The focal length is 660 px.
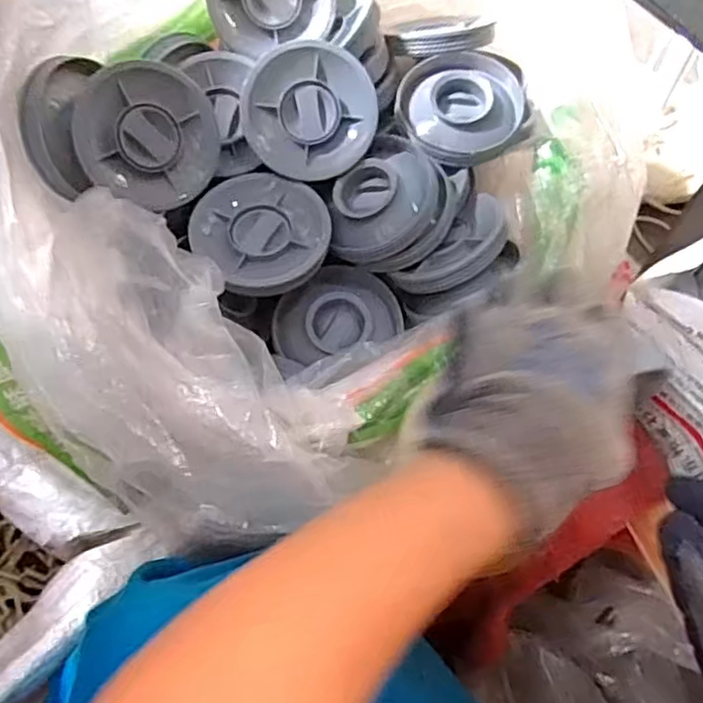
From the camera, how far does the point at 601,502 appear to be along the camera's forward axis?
0.567 m

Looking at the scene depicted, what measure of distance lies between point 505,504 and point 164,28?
0.676 m

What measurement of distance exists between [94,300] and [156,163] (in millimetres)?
218

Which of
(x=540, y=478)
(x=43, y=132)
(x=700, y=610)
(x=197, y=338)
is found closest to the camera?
(x=540, y=478)

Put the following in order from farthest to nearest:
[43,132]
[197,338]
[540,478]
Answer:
[43,132]
[197,338]
[540,478]

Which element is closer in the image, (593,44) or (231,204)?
(231,204)

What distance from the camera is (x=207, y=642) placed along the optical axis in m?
0.257

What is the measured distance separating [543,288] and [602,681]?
1.774 ft

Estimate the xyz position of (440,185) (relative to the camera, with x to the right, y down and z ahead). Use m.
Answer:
(0.093, -0.174, 0.695)

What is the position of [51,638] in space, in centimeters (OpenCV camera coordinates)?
(-22.8, 21.8, 50.2)

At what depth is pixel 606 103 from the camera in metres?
1.369

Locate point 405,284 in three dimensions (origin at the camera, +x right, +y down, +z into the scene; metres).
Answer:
(0.058, -0.072, 0.709)

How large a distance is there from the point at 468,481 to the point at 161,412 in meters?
0.309

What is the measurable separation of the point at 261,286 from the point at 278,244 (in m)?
0.053

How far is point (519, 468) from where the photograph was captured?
0.267 m

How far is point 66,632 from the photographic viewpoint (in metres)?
0.509

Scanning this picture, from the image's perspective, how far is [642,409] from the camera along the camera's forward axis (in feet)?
1.934

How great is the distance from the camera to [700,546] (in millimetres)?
399

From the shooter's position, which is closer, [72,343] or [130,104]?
[72,343]

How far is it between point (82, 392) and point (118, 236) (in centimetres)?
13.2

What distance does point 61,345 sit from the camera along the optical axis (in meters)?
0.508

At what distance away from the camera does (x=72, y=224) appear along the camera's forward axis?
0.560 meters
